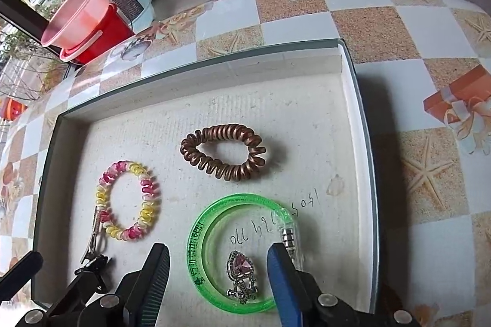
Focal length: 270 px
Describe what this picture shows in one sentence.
A robot gripper reaches over a shallow white tray holding a brown coiled hair tie, a pink, yellow and white beaded bracelet, a green ring-shaped item and a silvery ornament with a pink stone, on a table with a checked seashell and starfish pattern.
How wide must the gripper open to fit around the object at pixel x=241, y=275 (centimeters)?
1.8 centimetres
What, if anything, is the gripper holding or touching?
It doesn't appear to be holding anything; its open fingers are near the green ring.
